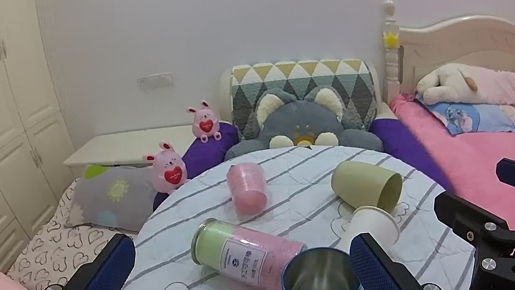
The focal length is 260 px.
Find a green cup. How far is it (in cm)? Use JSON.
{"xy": [362, 184], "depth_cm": 34.6}
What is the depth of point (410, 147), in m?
0.75
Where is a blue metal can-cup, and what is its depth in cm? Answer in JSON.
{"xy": [320, 283], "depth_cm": 21.3}
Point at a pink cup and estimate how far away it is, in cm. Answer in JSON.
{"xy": [245, 177], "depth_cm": 41.5}
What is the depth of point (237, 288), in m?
0.29
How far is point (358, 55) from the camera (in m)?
1.10
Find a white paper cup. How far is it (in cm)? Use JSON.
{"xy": [371, 220], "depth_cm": 27.3}
